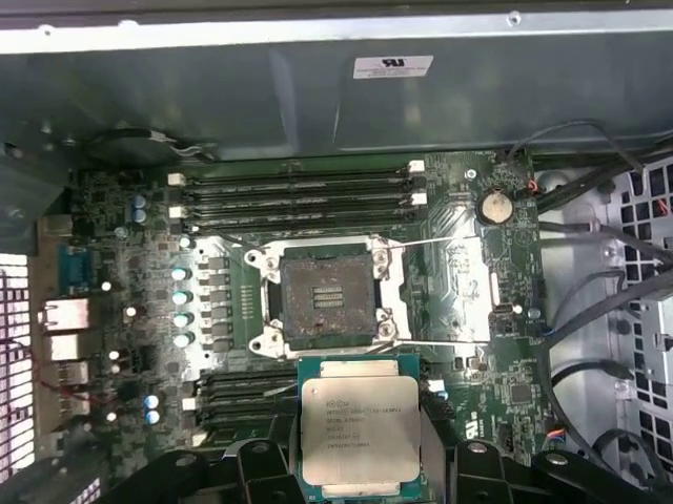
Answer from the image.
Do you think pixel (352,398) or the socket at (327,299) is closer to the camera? Pretty sure it's pixel (352,398).
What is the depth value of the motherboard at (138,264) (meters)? It's roughly 0.266 m from the lens.
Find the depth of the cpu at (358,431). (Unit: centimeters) About 15.1 cm.
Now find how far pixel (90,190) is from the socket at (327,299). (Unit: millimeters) I get 169 mm.
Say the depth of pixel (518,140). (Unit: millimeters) I'd estimate 270 mm.
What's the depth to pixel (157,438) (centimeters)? Around 26.1 cm.
